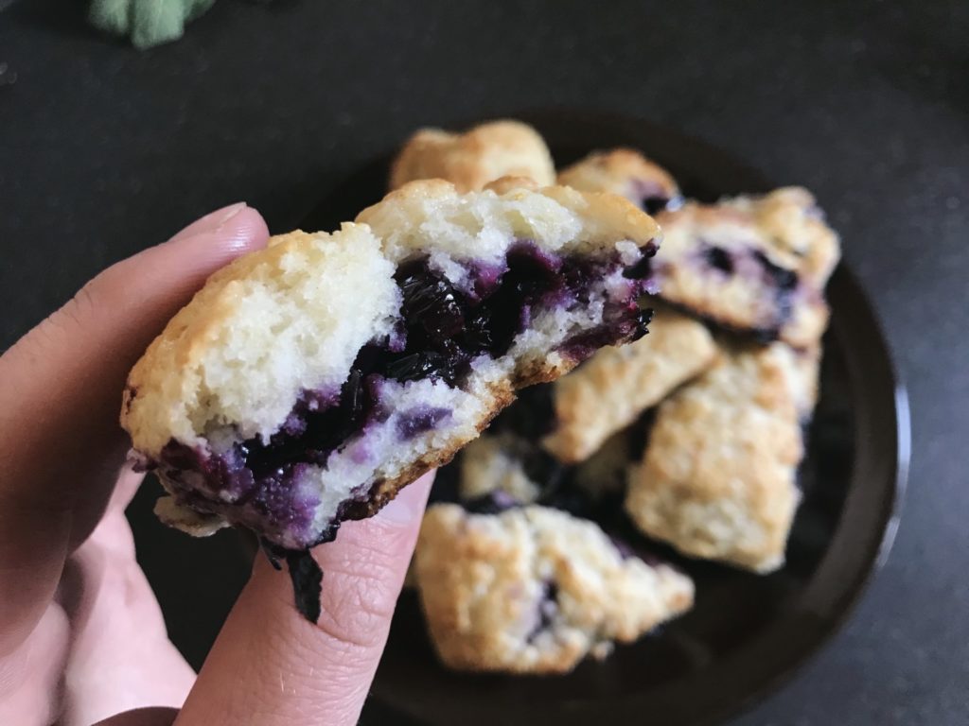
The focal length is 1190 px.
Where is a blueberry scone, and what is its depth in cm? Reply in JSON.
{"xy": [377, 351], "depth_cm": 15.4}
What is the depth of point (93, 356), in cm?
17.6
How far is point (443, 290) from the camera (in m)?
0.15
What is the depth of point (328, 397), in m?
0.15
